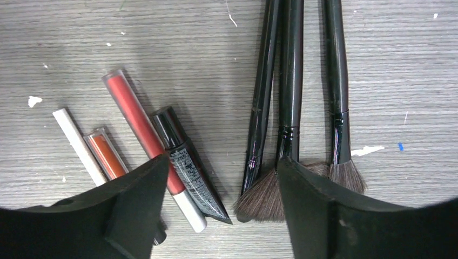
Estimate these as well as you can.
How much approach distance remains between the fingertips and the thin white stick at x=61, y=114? Around 2.7 centimetres to go.
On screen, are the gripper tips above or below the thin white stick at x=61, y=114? In the picture, the gripper tips are below the thin white stick at x=61, y=114.
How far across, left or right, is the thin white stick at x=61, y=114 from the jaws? Just about 10.8 centimetres to the left.
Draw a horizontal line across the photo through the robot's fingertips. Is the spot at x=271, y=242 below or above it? In the photo, the spot at x=271, y=242 is below the robot's fingertips.
